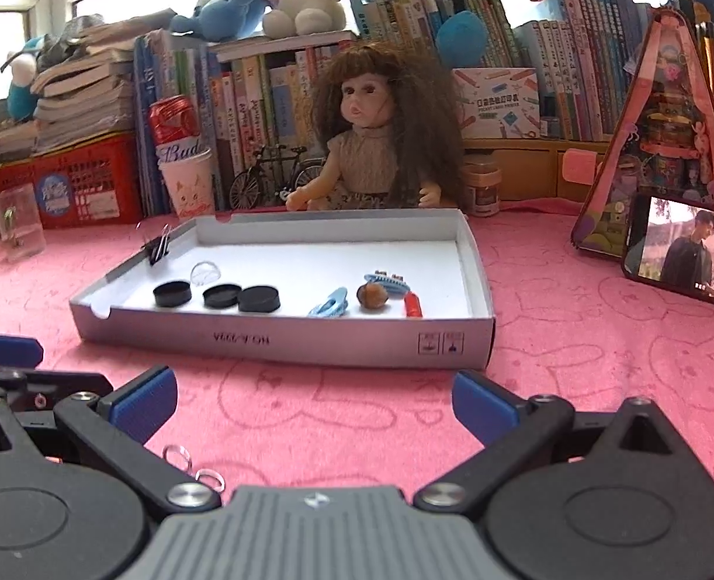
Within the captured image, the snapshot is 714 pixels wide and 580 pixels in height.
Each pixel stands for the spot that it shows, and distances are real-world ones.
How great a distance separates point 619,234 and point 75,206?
79.9 centimetres

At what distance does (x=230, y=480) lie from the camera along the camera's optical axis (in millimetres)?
185

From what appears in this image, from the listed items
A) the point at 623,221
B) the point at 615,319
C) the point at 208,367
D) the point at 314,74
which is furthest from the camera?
the point at 314,74

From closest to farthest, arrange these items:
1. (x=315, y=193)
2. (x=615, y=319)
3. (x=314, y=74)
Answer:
(x=615, y=319) → (x=315, y=193) → (x=314, y=74)

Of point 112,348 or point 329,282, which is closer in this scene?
point 112,348

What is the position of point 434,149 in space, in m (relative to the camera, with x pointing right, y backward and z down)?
(0.088, -0.465, -0.156)

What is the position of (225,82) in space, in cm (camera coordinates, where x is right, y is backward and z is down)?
(-19.2, -57.7, -30.9)

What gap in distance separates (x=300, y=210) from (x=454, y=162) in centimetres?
18.7

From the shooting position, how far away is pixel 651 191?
32.7cm

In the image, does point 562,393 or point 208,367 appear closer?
point 562,393

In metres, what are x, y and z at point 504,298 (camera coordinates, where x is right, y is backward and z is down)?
(0.118, -0.335, 0.007)

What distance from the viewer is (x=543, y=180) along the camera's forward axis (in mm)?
541

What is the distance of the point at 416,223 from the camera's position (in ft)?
1.467

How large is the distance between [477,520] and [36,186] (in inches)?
34.18

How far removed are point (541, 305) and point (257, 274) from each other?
0.249 meters

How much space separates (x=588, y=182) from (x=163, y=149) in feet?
1.735

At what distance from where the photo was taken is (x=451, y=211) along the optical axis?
43.7cm

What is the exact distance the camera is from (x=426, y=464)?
192 millimetres

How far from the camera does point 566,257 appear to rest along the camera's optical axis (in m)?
0.397

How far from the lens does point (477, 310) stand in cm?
29.7

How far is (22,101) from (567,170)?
35.17 inches

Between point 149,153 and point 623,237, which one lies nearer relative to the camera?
point 623,237

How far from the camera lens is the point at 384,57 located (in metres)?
0.426
